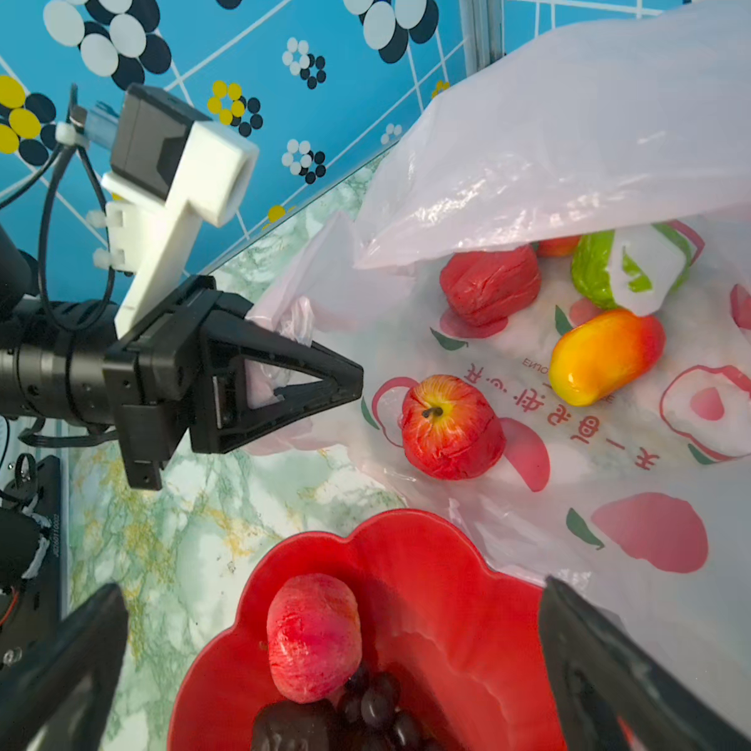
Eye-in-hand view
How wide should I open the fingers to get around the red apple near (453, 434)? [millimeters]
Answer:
63
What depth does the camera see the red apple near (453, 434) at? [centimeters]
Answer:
26.6
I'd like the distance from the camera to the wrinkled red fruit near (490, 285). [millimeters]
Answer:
339
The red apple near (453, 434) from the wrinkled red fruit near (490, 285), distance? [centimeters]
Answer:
13.5
